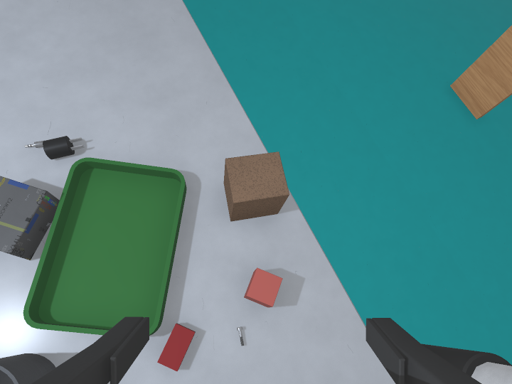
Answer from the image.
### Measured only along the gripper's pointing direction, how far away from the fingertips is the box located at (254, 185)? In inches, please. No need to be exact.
10 in

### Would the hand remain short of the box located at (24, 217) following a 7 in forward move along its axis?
yes

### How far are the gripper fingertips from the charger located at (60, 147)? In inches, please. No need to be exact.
17 in

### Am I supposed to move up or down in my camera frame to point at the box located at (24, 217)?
up

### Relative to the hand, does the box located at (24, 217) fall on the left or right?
left

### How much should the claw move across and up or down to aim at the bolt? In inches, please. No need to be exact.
left: 1 in; down: 5 in

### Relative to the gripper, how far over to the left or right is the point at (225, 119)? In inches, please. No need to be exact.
left: 2 in

